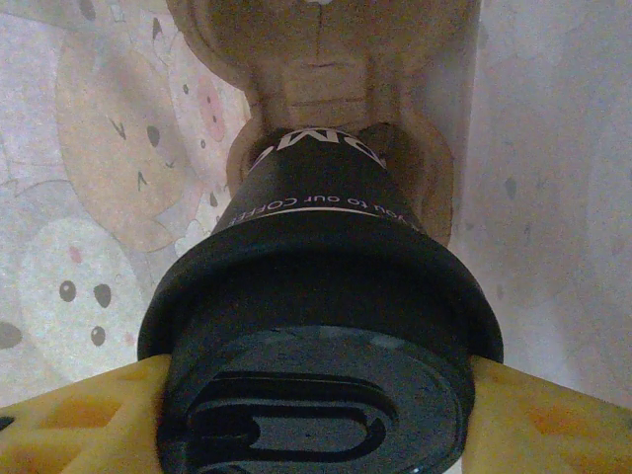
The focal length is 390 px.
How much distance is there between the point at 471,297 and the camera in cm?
8.1

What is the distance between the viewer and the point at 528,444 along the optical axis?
0.205ft

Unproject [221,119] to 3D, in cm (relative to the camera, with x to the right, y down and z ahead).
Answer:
(-5.0, -6.4, 21.2)

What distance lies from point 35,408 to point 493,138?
0.21 m

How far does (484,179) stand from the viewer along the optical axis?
211 millimetres

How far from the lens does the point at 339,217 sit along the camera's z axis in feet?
0.26

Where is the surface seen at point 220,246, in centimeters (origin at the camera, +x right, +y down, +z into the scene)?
(-1.9, 0.2, 7.7)

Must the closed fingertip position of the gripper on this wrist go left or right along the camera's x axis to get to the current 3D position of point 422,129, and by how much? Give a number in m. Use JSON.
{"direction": "right", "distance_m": 0.044}

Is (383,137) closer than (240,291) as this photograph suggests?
No

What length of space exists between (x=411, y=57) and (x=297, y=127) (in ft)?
0.17

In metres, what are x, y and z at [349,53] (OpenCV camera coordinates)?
(0.013, -0.069, 0.146)

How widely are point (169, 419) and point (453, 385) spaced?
5.4 centimetres

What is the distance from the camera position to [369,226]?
3.08 inches

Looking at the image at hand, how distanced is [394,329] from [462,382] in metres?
0.02

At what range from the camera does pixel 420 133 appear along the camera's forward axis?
0.533 ft

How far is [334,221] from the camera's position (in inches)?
3.06

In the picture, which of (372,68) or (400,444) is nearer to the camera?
(400,444)

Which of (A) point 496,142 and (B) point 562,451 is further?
(A) point 496,142

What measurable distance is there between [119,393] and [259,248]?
1.48 inches

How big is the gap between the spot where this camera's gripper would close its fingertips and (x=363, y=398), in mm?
21

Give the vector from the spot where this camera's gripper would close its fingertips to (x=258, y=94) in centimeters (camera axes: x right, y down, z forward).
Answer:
(-2.3, -9.0, 5.9)

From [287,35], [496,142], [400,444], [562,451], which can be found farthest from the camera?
[496,142]

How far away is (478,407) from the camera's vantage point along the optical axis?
80 mm

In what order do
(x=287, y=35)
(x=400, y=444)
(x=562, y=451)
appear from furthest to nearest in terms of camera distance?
1. (x=287, y=35)
2. (x=400, y=444)
3. (x=562, y=451)

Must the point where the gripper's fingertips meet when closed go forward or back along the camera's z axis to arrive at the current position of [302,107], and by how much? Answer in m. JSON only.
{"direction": "forward", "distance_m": 0.061}

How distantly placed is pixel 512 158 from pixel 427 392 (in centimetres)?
16.8

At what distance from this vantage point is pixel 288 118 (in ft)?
0.52
